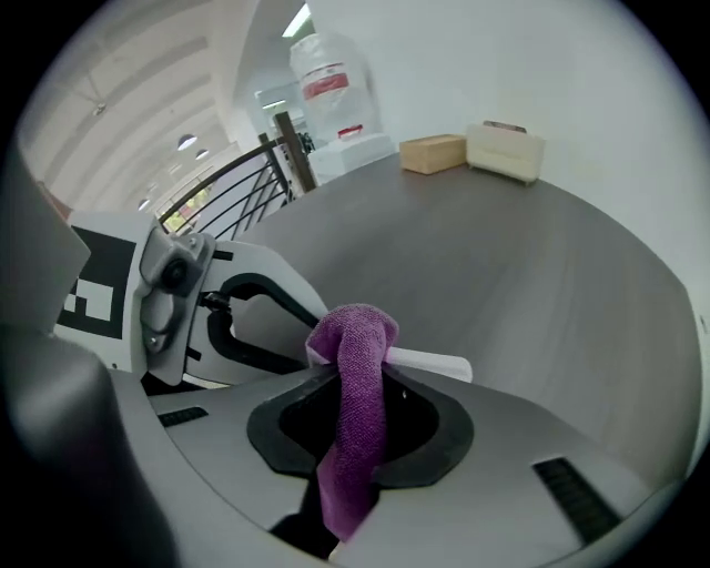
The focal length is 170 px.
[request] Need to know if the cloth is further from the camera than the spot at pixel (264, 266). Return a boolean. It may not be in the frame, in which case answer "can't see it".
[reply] false
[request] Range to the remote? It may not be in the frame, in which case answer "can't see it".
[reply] can't see it
